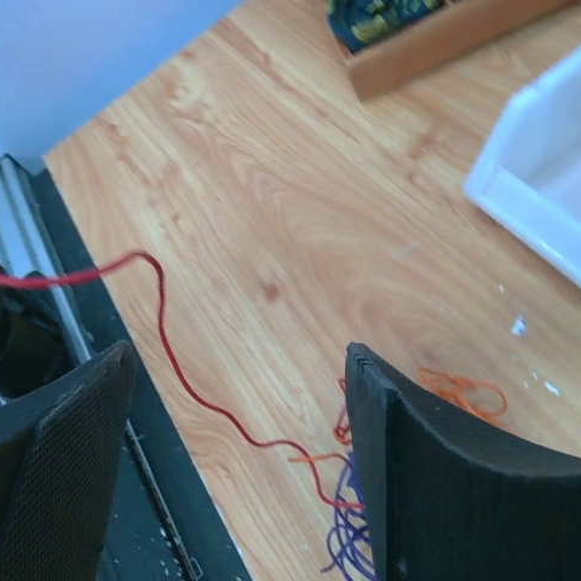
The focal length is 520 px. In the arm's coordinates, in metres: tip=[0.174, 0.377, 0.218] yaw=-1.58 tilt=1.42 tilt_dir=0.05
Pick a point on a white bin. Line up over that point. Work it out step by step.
White bin: pixel (556, 182)
Going straight down, the gripper lands at: (367, 483)
Error right in the picture ≈ 0.150 m
Error up in the picture ≈ 0.185 m
Picture right, in the arm's axes = (cos(yaw), sin(yaw)) = (cos(-1.58), sin(-1.58)) = (-0.009, -1.000)
Picture up, in the arm's axes = (-sin(yaw), cos(yaw)) = (1.000, -0.009)
Move = error right * picture right + error up * picture up = 0.150 * (-0.009, -1.000) + 0.185 * (1.000, -0.009) = (0.184, -0.152) m
New position = tip + move = (0.174, 0.377) + (0.184, -0.152) = (0.358, 0.225) m
Distance to move = sqrt(0.184^2 + (-0.152)^2) = 0.239 m
Lined up before the move (within 0.02 m)? 0.239 >= 0.02, so no
